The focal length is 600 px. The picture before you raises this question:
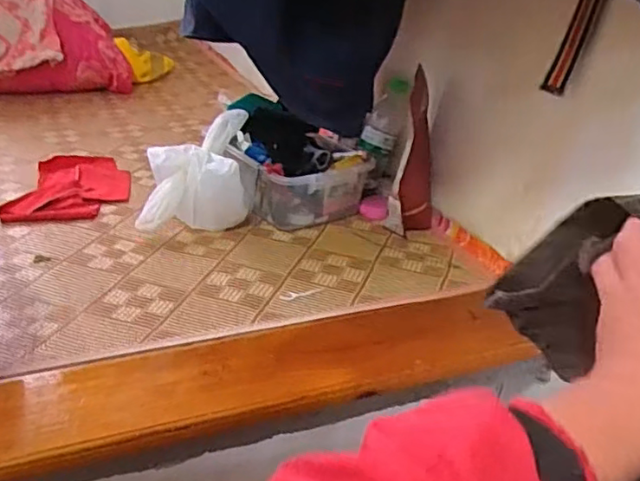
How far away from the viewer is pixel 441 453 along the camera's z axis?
0.906ft

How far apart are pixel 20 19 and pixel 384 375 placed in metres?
1.329

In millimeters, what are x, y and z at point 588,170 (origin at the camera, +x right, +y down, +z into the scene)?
(331, -85, 802)

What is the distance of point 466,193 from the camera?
100.3 centimetres

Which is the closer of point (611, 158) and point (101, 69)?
point (611, 158)

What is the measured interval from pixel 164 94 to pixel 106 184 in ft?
1.918

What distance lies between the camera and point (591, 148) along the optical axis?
79.3cm

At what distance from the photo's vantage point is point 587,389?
345 mm

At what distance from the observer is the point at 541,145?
86.5 cm

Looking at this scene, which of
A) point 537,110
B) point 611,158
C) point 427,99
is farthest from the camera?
point 427,99

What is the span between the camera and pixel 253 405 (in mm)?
624

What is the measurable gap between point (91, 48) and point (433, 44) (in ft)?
3.145

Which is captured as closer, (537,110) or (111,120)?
(537,110)

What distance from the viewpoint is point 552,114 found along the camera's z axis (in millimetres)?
837

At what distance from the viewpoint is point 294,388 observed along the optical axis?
659 millimetres

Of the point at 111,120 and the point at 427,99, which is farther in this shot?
the point at 111,120

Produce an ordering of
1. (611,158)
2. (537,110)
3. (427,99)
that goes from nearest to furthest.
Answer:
(611,158) < (537,110) < (427,99)

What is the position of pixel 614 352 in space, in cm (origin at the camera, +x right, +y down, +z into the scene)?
(16.4, 6.4, 35.6)

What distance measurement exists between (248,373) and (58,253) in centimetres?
39.3

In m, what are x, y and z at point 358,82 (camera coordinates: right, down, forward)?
(0.056, -0.242, 0.964)

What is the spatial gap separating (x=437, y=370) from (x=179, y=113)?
1007 millimetres

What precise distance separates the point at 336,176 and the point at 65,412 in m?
0.578

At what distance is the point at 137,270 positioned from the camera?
2.773 ft
